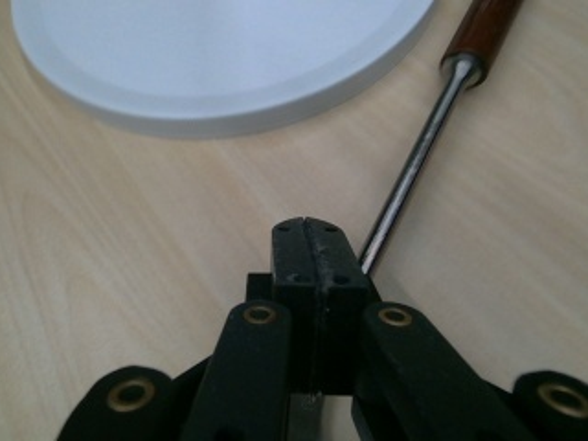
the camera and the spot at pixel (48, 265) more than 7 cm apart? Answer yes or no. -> yes
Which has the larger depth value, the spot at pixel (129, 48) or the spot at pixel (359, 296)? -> the spot at pixel (129, 48)
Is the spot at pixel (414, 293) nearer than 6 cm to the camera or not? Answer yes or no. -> no
